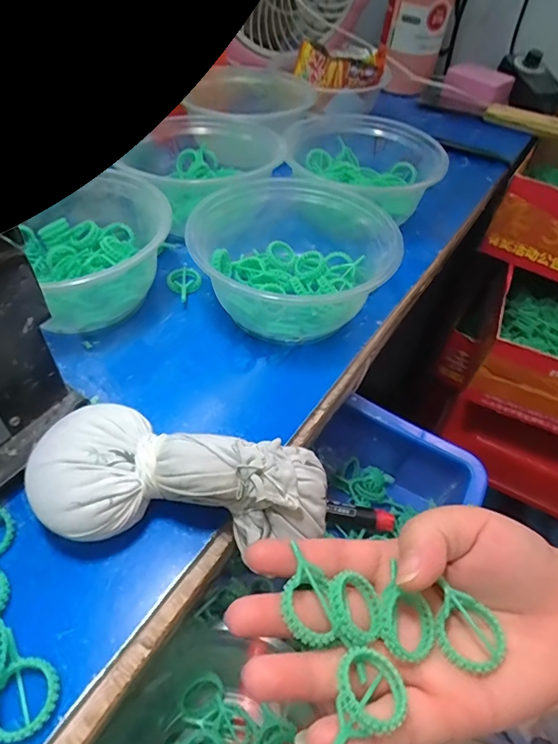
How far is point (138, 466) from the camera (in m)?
0.209
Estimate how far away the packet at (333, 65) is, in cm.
49.3
